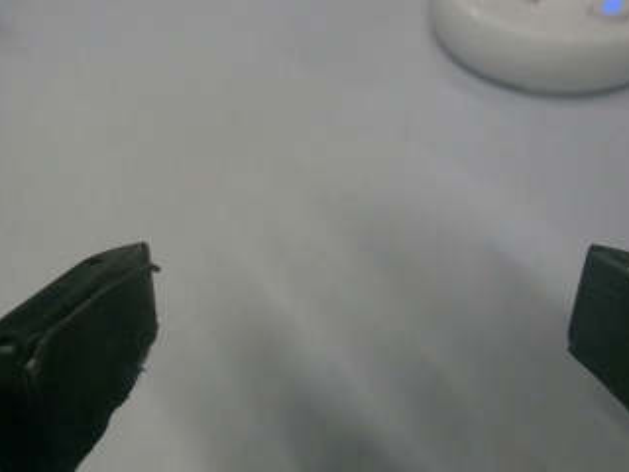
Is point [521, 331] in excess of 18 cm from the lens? No.
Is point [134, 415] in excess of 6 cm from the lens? Yes.
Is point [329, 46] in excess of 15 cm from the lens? Yes.
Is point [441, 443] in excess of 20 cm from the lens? No.
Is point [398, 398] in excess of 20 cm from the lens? No.
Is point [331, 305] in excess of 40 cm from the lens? No.
